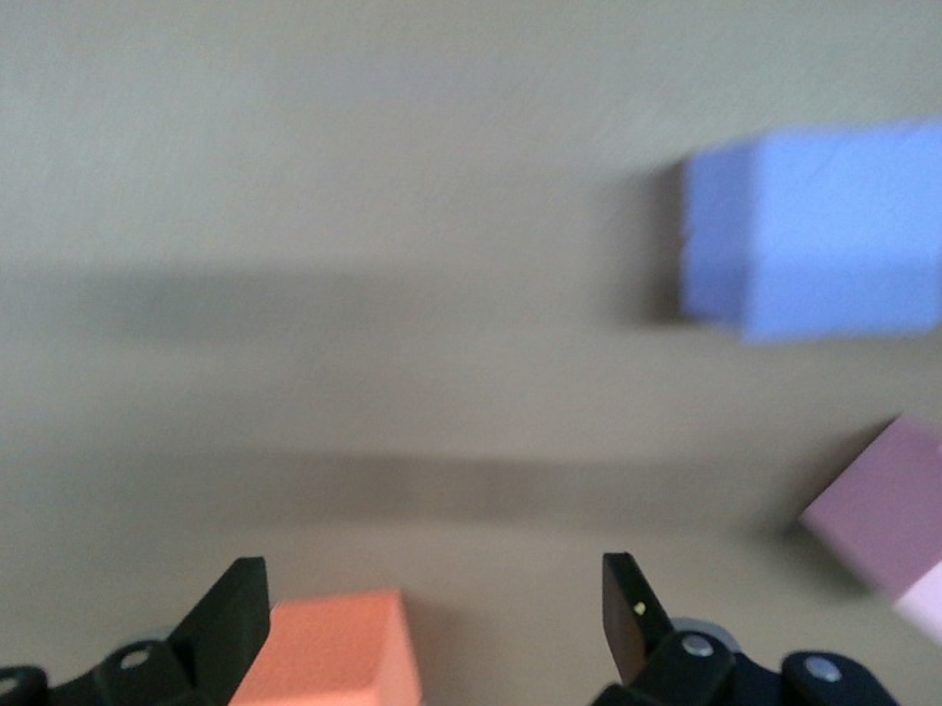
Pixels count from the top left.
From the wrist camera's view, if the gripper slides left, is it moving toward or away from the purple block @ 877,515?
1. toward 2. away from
2
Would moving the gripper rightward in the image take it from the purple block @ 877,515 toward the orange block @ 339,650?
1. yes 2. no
2
